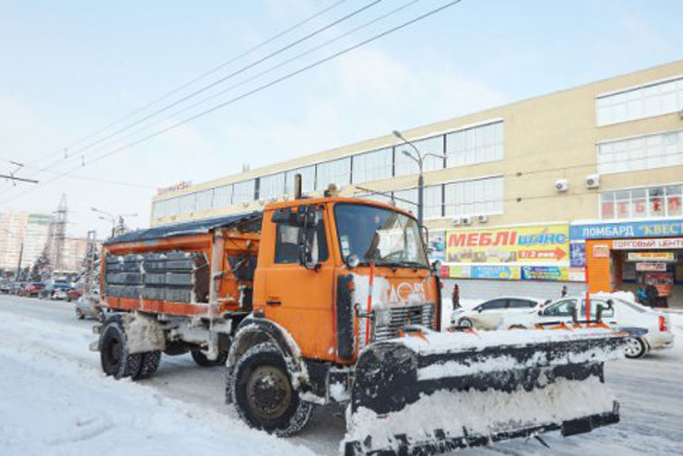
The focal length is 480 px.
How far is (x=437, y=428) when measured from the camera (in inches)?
155

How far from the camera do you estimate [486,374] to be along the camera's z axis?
167 inches

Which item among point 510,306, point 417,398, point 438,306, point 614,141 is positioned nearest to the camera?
point 417,398

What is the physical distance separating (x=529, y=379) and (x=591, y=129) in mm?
29079

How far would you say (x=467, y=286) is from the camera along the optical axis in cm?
3438

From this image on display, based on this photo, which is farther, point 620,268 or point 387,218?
point 620,268

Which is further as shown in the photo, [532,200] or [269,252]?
[532,200]

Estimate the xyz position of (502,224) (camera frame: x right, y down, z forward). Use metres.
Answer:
(10.96, -0.21, 32.75)

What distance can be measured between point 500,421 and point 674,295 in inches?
1278

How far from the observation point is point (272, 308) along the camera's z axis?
17.2 feet

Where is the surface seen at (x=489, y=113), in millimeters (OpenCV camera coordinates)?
(10635, -8258, 34594)

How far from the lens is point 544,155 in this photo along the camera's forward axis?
31.1 meters

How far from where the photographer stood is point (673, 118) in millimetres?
26203

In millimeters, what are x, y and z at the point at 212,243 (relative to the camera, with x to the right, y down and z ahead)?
(-1720, 208, 6383)

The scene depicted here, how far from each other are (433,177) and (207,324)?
1277 inches

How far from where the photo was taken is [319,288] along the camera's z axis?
4.80 metres

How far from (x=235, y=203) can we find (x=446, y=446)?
55742mm

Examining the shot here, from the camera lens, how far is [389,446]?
12.2 ft

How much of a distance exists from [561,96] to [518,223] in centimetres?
856

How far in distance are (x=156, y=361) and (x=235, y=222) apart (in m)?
3.11

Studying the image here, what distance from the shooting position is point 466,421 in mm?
4086

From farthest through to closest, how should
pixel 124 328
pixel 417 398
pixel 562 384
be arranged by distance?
pixel 124 328 > pixel 562 384 > pixel 417 398

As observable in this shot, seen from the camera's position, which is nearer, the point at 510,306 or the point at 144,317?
the point at 144,317
